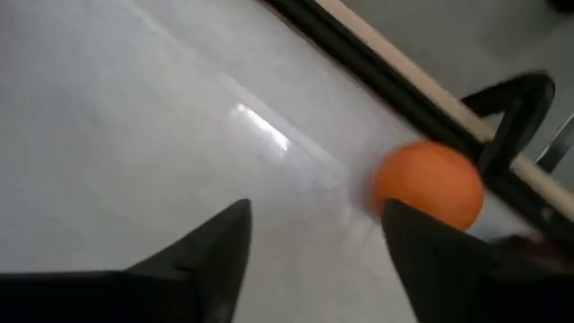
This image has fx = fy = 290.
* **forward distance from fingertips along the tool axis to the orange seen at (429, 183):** 9cm
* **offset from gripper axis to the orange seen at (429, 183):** Right by 9cm, then down by 3cm
